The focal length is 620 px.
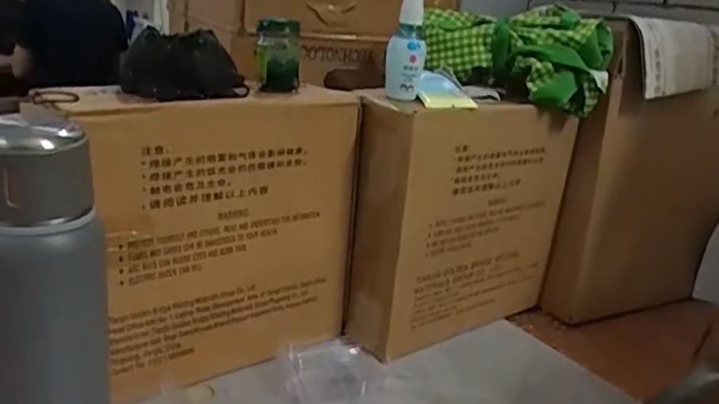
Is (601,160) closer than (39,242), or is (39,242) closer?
(39,242)

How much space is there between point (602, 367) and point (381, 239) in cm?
33.7

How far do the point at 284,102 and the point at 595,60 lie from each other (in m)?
0.353

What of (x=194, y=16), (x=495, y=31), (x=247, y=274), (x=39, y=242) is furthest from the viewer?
(x=194, y=16)

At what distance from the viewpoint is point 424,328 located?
69.7 cm

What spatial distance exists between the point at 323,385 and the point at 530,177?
0.340 metres

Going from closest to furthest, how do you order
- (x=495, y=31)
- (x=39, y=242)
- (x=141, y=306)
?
(x=39, y=242)
(x=141, y=306)
(x=495, y=31)

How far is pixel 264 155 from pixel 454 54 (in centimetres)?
28.4

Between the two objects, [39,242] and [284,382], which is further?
[284,382]

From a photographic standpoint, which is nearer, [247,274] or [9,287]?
[9,287]

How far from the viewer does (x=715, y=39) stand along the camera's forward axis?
784 mm

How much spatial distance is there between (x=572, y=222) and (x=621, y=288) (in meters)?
0.139

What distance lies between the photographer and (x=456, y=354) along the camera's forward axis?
2.306 feet

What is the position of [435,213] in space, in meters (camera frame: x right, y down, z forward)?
(0.079, 0.012, 0.642)

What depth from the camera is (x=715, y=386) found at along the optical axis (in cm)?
62.7

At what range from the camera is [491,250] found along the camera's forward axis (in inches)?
28.73

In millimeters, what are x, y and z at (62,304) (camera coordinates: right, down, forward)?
(-190, 65, 394)

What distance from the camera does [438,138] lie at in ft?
1.998

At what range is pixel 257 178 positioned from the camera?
57.1 centimetres

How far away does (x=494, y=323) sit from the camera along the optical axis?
761mm

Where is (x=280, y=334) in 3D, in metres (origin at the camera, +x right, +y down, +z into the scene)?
(-0.083, 0.139, 0.649)

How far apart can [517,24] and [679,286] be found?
1.591ft

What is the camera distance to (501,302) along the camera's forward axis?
77.6 centimetres
